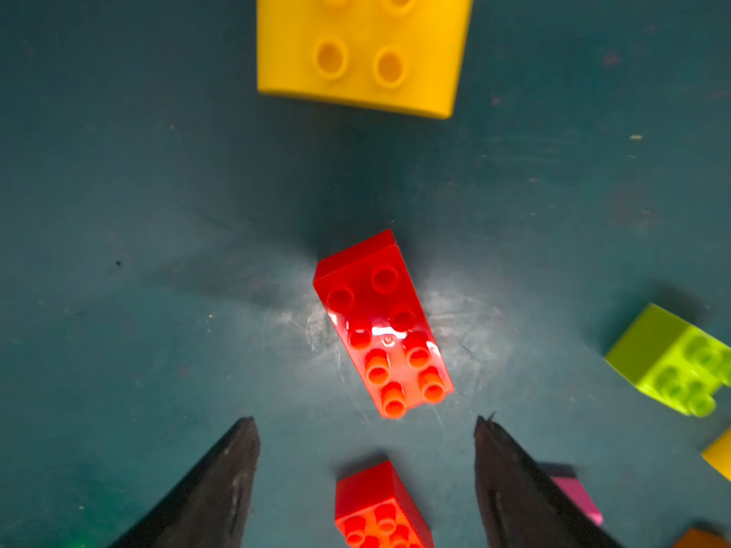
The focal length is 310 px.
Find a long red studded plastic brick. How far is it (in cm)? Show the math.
Location: (362, 282)
Endpoints: (344, 345), (423, 312)
Apparent size = √((423 - 344)² + (345 - 312)²) = 86 px
Actual size ≈ 2.9 cm
Depth = focal length × actual size / apparent size = 310 × 2.9 / 86 = 10.5 cm
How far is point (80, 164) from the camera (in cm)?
10.4
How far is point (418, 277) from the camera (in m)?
0.125
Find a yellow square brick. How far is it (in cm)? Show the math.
Location: (374, 54)
Endpoints: (257, 59), (461, 59)
Apparent size = 461 - 257 = 204 px
Actual size ≈ 5.8 cm
Depth = focal length × actual size / apparent size = 310 × 5.8 / 204 = 8.8 cm
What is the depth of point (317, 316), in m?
0.128
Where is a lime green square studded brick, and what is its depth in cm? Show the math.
Location: (666, 356)
Endpoints: (656, 399), (700, 329)
Apparent size = √((700 - 656)² + (399 - 329)²) = 83 px
Actual size ≈ 3.2 cm
Depth = focal length × actual size / apparent size = 310 × 3.2 / 83 = 12.0 cm
